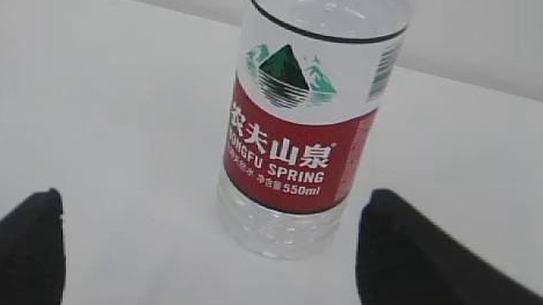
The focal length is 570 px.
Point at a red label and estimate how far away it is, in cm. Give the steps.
Location: (295, 168)
Endpoints: (228, 139), (356, 167)
Size in the image = √((356 − 228)² + (167 − 139)²) = 131 px
True size ≈ 5.7 cm
Depth = focal length × true size / size in the image = 570 × 5.7 / 131 = 24.8 cm
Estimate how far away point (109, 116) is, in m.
0.35
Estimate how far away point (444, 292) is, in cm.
8.4
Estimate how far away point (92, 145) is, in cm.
32.8
